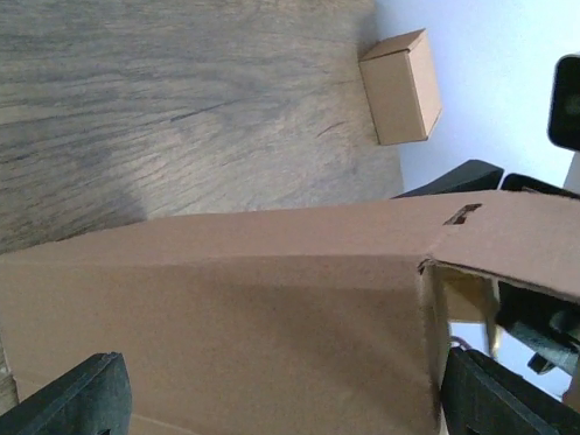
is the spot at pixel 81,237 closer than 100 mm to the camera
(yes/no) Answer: no
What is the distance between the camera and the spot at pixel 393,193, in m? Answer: approx. 0.628 m
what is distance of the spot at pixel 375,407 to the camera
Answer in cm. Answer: approx. 9.9 cm
